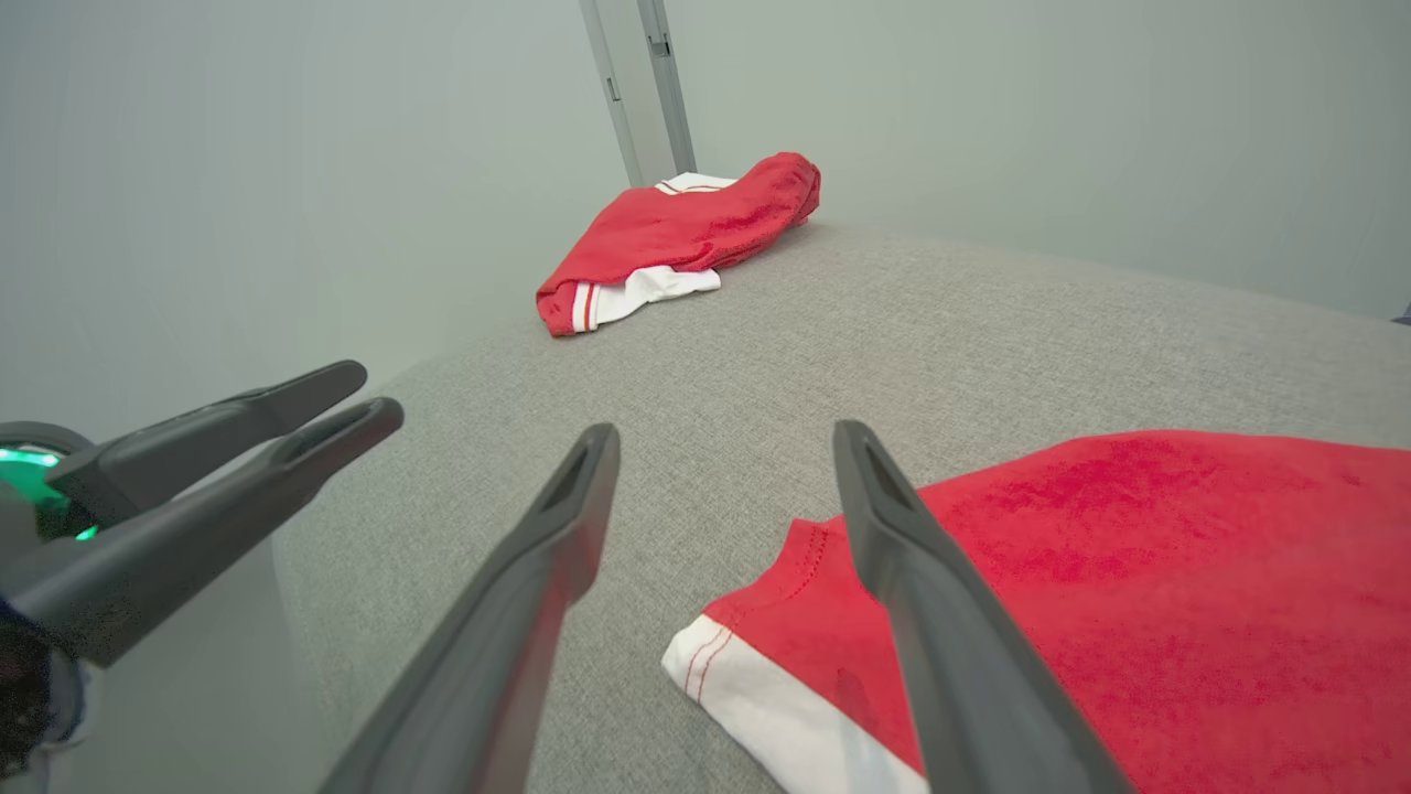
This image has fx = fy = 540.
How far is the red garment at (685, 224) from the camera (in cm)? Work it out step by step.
True span: about 23.2 cm
Opposite edges: (540, 287), (817, 169)
Span in the image = sqrt((817 - 540)^2 + (287 - 169)^2) = 301 px
Distance = focal length * true span / span in the image = 540 * 23.2 / 301 = 41.6 cm
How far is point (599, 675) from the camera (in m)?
0.191
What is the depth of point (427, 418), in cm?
35.5
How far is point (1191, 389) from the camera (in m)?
0.216
